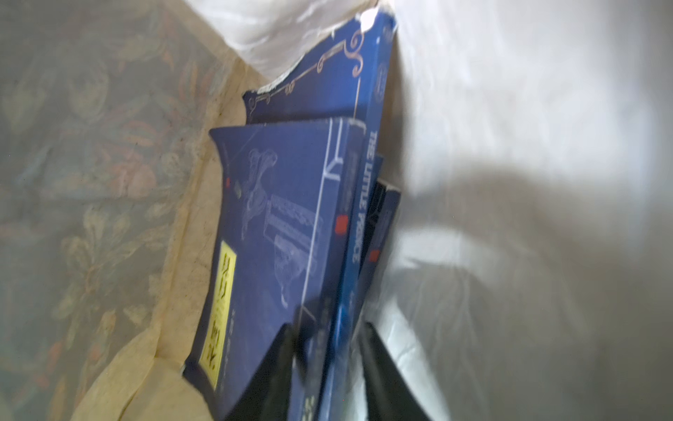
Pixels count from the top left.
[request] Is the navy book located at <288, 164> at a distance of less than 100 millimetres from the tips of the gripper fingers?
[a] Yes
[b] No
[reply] a
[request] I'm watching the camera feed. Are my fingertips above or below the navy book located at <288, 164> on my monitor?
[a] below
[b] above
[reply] a
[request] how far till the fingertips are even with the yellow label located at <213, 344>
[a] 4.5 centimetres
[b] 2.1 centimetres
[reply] a
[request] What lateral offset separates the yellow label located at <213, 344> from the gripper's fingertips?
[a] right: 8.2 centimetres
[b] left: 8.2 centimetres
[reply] b
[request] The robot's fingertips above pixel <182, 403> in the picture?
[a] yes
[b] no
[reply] a
